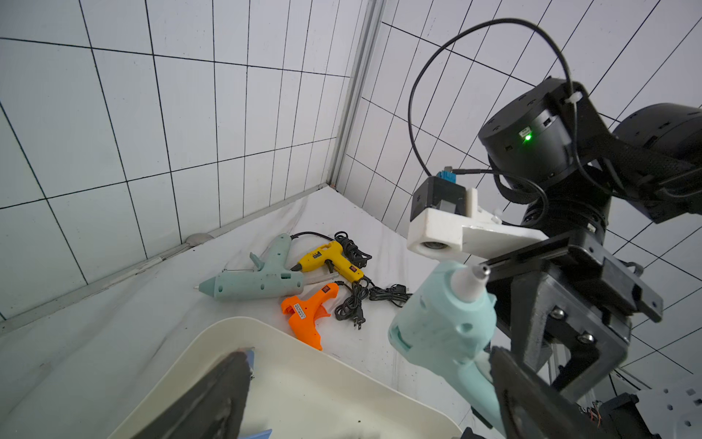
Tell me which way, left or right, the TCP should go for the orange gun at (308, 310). Left, judging by the image.
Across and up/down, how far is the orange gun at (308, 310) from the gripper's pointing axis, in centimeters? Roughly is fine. It's 9 centimeters left and 23 centimeters down.
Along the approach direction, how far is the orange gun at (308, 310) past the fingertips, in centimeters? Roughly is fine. The orange gun at (308, 310): 25 centimeters.
